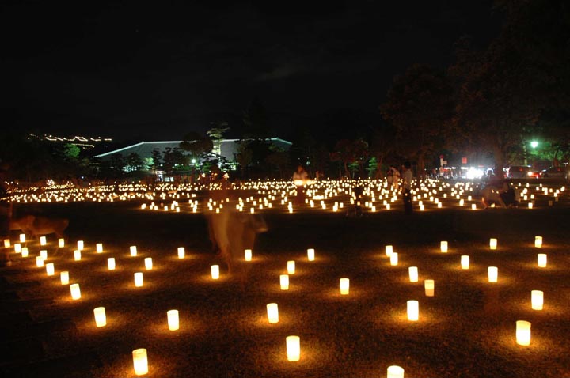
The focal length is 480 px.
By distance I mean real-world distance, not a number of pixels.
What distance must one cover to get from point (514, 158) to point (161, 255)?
59.8 m

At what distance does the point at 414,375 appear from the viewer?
13.1 ft

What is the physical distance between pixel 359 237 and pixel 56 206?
18539 mm

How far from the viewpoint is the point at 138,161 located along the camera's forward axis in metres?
67.8

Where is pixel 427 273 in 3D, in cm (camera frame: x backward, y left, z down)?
(-741, -220, 130)

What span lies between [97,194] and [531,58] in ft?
100

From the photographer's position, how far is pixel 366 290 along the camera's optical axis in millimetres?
6520

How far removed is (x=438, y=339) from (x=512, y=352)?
26.1 inches

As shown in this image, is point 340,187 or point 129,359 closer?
point 129,359

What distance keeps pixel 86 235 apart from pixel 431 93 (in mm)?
33001

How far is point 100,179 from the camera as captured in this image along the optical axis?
6203 cm

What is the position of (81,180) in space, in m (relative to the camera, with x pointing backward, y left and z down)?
(-48.81, 20.62, -0.84)

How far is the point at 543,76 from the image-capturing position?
14523 millimetres

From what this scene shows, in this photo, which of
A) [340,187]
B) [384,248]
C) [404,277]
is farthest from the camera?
[340,187]

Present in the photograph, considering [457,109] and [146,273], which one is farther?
[457,109]

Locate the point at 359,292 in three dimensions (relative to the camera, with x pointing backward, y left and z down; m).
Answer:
(-6.42, -1.00, 1.39)

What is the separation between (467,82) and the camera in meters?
24.9

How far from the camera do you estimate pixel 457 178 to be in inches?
2032

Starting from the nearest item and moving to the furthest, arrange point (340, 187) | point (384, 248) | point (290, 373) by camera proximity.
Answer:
point (290, 373)
point (384, 248)
point (340, 187)

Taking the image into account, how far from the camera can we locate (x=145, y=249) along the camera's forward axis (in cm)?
1041

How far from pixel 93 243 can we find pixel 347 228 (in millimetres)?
6342

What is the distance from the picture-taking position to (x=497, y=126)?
25875mm
